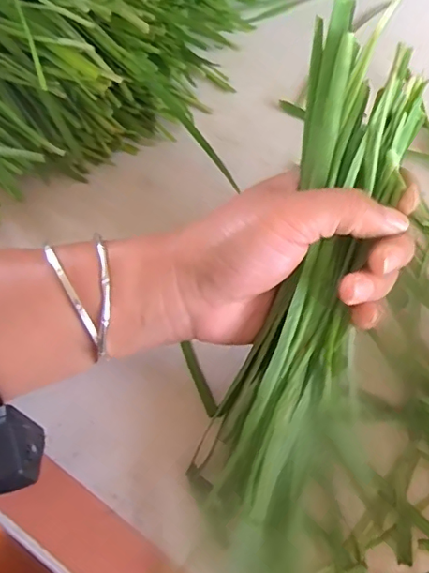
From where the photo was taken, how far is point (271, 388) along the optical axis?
0.238 meters

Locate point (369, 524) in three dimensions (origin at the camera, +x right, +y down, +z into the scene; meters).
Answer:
(0.078, 0.119, 0.263)

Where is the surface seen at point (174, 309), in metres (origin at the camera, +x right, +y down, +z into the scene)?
(-0.018, 0.010, 0.241)

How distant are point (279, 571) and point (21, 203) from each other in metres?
0.243

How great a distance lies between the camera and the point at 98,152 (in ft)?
1.078

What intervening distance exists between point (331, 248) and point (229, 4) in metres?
0.212

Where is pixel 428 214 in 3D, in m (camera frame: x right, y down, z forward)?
(0.127, -0.043, 0.308)

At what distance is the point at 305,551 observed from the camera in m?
0.257

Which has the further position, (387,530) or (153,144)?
(153,144)

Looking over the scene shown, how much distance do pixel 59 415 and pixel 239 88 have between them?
0.741 feet

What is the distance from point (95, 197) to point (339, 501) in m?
0.220

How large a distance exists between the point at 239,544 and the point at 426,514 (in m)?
0.095

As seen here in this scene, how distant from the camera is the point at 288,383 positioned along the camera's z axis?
0.239 m

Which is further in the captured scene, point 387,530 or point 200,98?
point 200,98

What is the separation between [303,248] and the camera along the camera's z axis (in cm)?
22.3

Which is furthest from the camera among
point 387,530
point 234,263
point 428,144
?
point 428,144

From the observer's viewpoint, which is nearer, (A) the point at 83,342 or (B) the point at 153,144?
(A) the point at 83,342

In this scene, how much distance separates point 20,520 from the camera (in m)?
0.272

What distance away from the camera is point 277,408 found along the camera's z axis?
24.0cm

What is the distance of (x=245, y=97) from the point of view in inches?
13.55

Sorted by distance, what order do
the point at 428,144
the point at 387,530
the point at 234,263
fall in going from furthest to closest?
the point at 428,144
the point at 387,530
the point at 234,263

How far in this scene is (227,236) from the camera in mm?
224

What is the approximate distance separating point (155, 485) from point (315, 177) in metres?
0.172
